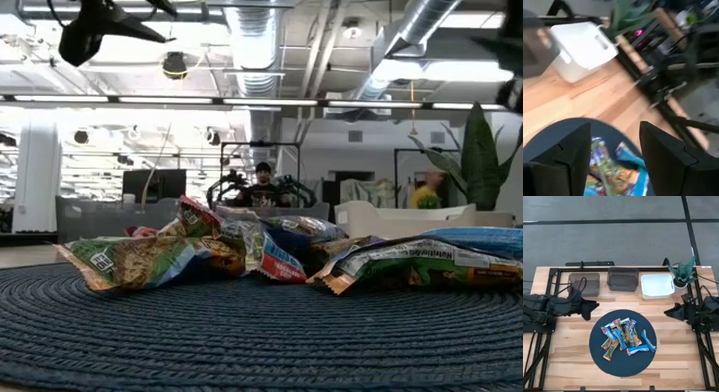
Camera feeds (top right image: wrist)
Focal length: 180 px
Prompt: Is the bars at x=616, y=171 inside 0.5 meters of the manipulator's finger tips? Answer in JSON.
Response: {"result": true}

